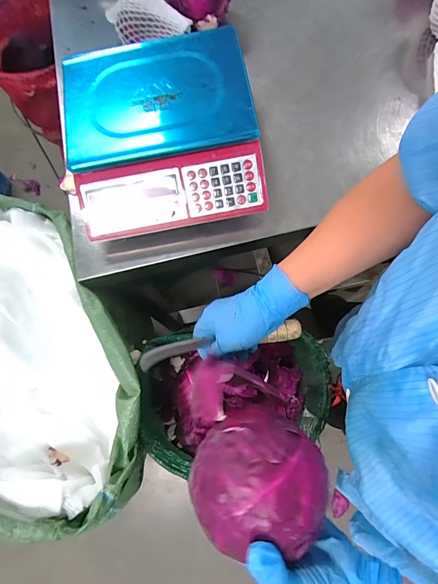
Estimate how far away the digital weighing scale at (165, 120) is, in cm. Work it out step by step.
Endpoints: (64, 154), (257, 117)
Real span: about 32.8 cm
Apparent span = sqrt((257 - 64)^2 + (154 - 117)^2) = 197 px
Focal length: about 340 px
Depth = focal length * real span / apparent span = 340 * 32.8 / 197 = 56.6 cm
